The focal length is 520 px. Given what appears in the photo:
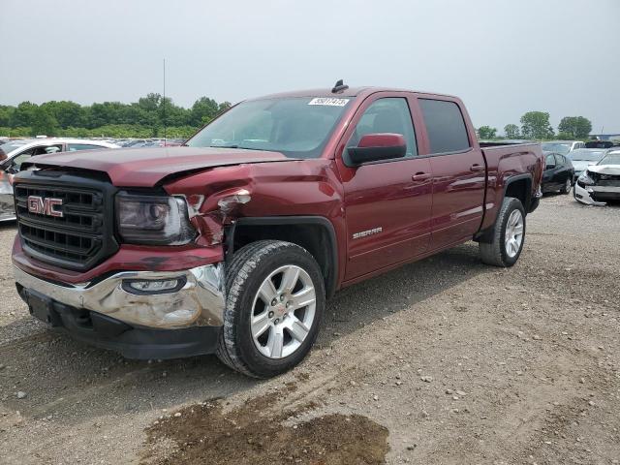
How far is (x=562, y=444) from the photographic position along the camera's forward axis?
2650 millimetres

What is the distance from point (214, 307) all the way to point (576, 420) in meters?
2.10

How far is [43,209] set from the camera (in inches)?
122

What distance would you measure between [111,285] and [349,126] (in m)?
2.01

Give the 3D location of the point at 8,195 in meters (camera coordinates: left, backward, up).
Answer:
(4.81, -8.27, 0.59)

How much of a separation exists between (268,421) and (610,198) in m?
12.2

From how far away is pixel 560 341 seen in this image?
396 cm

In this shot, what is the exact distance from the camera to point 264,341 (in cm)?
335

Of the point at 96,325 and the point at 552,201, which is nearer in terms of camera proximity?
the point at 96,325

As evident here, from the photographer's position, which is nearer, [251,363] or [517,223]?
[251,363]

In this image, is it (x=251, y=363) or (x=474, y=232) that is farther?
(x=474, y=232)

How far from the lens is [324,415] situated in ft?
9.41

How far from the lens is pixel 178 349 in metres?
2.86

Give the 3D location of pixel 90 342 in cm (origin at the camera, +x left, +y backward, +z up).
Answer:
(124, -294, -62)

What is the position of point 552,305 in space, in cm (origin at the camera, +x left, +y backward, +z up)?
(-222, -475, -67)

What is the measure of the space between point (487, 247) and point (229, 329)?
3866 mm

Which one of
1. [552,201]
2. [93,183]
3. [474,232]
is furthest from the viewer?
[552,201]

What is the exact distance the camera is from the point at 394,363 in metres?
3.54

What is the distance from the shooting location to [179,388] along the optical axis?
315 centimetres

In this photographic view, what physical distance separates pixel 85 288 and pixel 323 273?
1571 millimetres

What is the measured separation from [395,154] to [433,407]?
5.53 feet

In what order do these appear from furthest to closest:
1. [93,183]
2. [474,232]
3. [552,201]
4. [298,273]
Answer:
[552,201] > [474,232] > [298,273] > [93,183]

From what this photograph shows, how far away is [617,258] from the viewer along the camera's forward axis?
6547 millimetres
